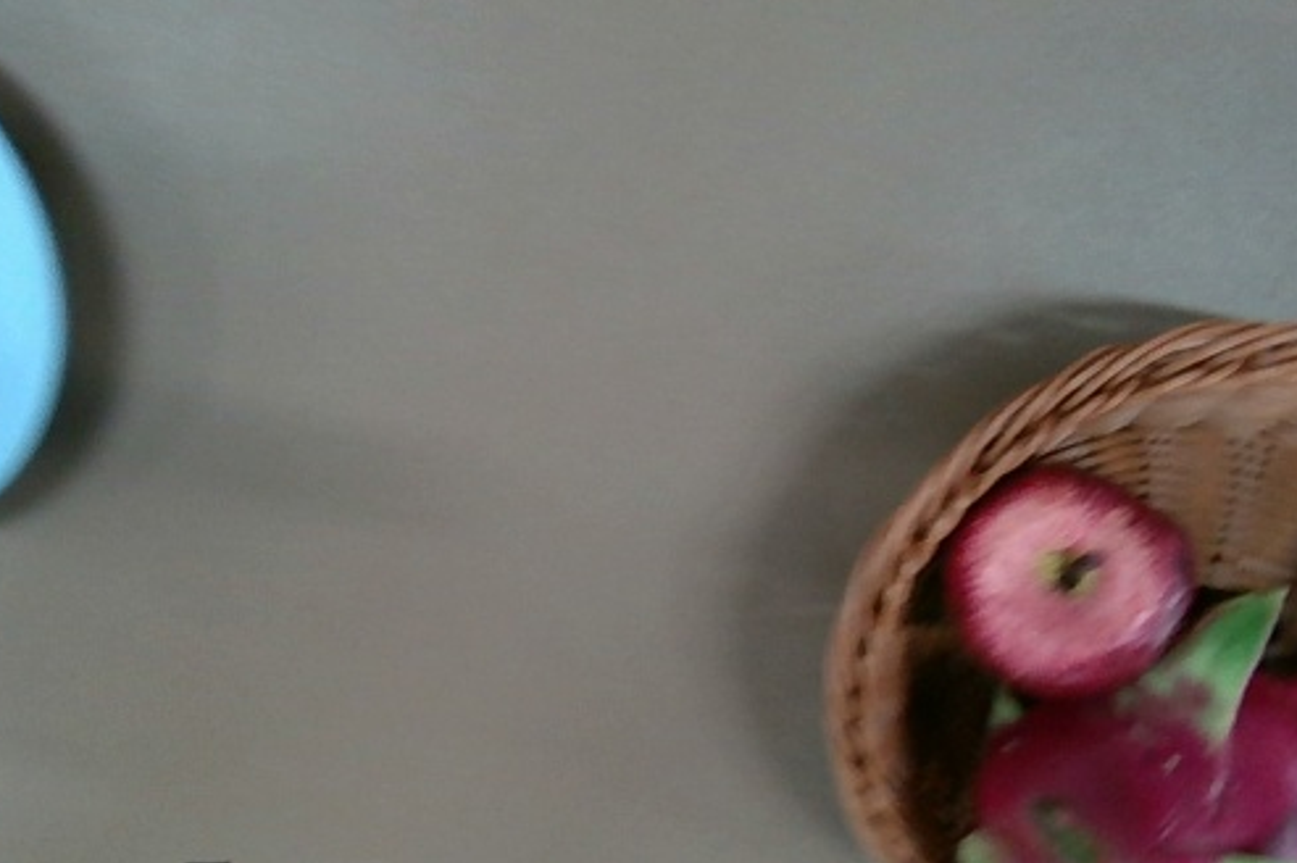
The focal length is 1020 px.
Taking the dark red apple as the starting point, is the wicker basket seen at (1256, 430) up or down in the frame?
up
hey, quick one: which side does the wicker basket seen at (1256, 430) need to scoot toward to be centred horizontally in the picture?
left
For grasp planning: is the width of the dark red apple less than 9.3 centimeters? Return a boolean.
true
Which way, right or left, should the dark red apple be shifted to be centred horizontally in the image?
left
